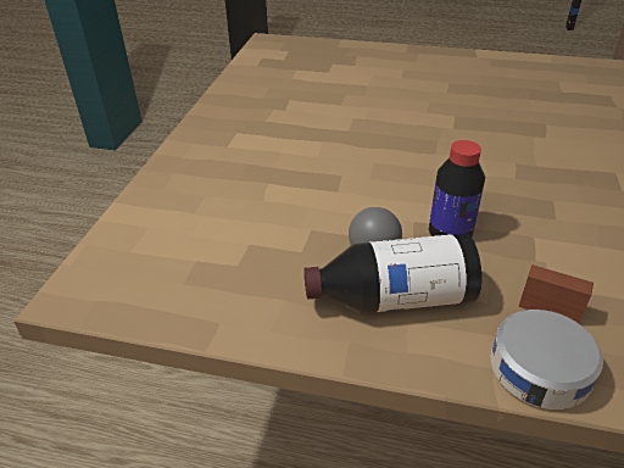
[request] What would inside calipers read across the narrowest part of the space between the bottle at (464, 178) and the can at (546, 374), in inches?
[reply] 5.1 in
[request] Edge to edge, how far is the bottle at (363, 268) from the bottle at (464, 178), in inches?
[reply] 1.6 in
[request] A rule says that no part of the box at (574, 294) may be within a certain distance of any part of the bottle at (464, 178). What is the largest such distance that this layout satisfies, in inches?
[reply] 3.5 in
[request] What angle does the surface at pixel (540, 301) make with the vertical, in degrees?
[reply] 0°
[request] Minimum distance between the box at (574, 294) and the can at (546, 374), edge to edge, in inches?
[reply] 1.0 in
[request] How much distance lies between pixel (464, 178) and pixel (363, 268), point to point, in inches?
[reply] 6.1 in
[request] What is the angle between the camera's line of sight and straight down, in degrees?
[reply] 50°
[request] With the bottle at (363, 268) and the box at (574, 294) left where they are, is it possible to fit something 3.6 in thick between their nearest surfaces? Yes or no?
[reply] no
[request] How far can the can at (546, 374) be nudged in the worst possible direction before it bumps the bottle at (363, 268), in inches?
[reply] 1.3 in
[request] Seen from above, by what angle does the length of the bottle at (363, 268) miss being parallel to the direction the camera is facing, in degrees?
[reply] 83°
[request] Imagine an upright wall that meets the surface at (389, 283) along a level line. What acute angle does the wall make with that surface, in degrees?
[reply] 32°
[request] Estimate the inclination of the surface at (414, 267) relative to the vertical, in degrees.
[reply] 53°
